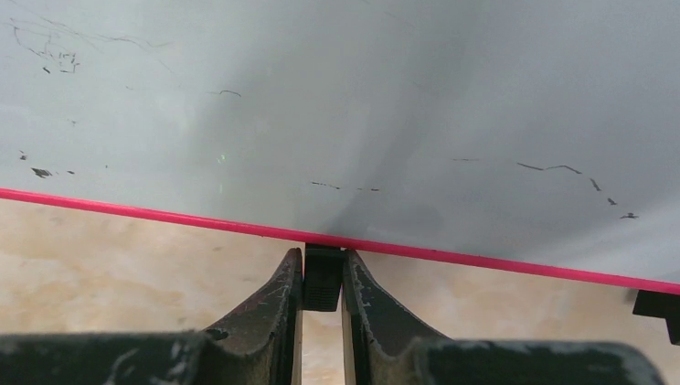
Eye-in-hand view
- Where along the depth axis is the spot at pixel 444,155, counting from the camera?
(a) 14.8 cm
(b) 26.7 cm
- a
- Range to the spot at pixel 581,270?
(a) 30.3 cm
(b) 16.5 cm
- b
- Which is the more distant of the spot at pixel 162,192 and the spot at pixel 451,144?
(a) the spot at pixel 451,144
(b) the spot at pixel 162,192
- b
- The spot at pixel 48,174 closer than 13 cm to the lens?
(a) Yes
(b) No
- b
